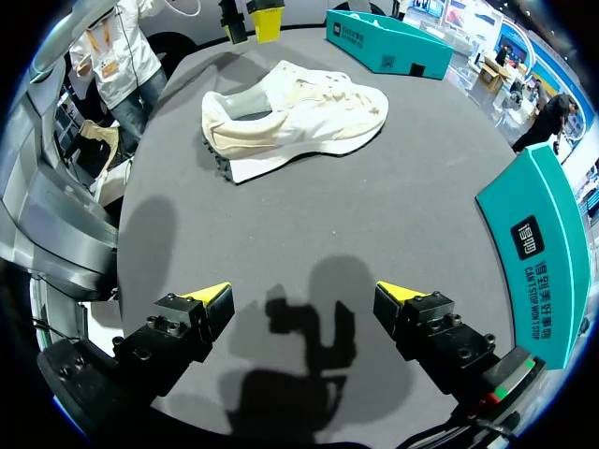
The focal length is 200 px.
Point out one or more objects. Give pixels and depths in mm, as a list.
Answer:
- dark table (440,186): 257 mm

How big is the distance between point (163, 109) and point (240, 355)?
57.8cm

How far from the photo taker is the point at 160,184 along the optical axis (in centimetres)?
27.4

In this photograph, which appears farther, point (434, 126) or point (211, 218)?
point (434, 126)

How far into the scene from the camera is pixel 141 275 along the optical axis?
0.686 feet

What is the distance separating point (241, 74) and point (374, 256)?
0.53 m

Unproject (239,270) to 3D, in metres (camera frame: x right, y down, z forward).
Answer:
(-0.075, 0.065, 0.216)

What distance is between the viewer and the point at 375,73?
406mm

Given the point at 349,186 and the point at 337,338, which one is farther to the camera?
the point at 349,186

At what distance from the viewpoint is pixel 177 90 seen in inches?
16.59

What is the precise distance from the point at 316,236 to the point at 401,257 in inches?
4.27

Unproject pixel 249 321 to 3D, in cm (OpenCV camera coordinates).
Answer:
(-6.0, 11.7, 19.1)

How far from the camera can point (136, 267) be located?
21.4cm

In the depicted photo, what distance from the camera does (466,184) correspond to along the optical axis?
10.14 inches

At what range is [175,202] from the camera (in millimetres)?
257

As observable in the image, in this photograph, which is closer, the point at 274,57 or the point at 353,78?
the point at 353,78

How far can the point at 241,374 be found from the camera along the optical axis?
162 millimetres

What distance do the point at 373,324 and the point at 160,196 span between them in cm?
35.5
